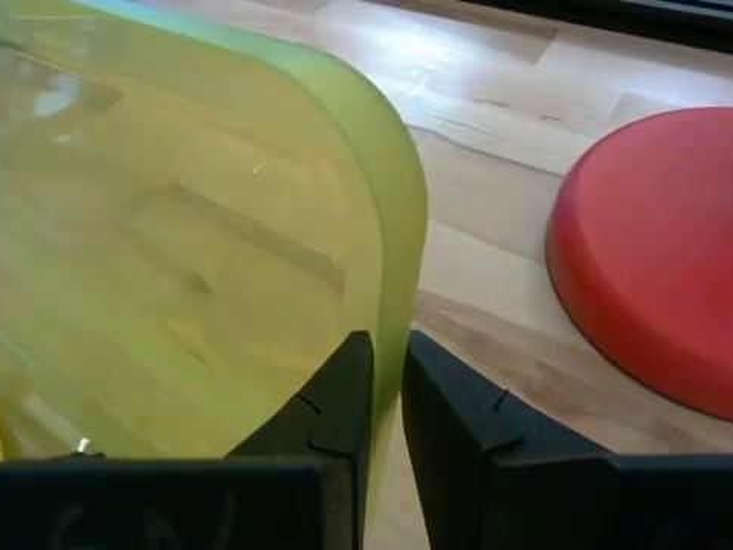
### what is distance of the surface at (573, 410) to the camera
19.7 cm, roughly.

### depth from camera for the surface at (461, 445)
Depth: 6.6 cm.

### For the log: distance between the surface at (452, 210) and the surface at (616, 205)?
I'd say 7.7 cm.

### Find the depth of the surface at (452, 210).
25.9 cm from the camera.

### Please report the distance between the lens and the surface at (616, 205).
Close to 21.4 cm.

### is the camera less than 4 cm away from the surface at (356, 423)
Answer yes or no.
no

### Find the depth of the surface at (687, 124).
Somewhere near 23.3 cm.

